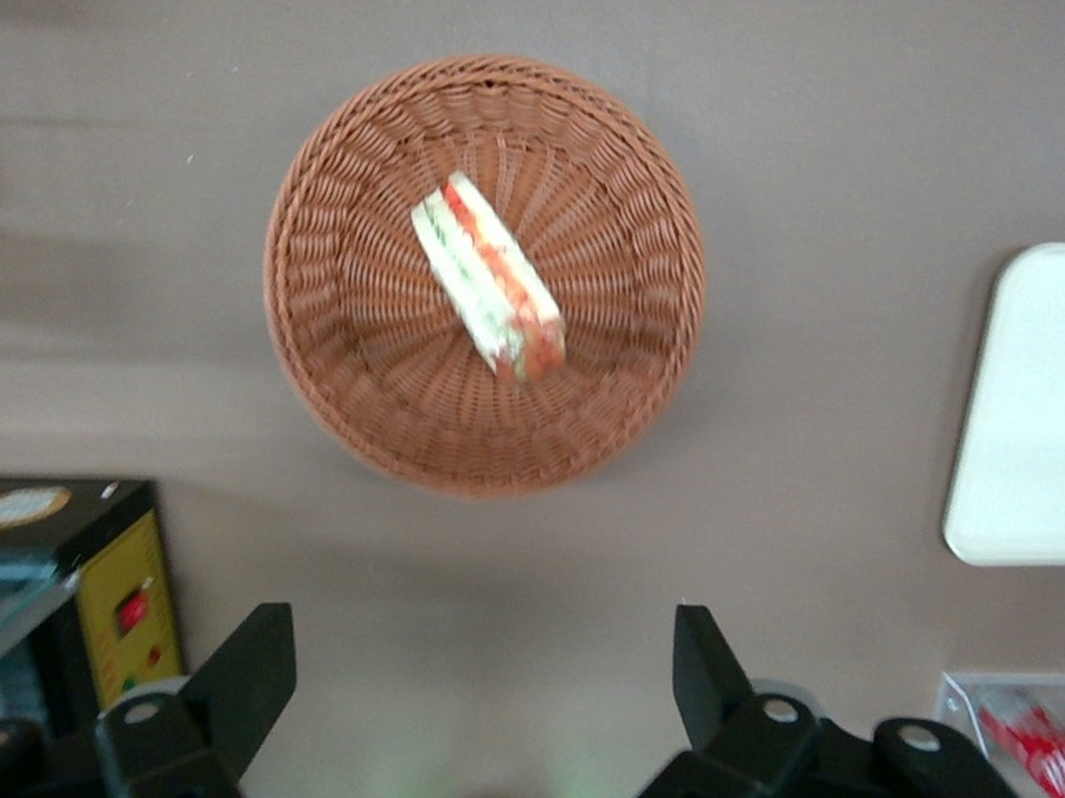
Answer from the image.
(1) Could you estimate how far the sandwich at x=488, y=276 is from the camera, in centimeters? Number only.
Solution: 38.0
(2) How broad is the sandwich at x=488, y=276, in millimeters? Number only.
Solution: 53
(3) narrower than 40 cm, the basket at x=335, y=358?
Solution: yes
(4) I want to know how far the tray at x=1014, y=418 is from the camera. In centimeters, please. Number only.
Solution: 51.9
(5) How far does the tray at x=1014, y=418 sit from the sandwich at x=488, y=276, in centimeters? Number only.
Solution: 44.6
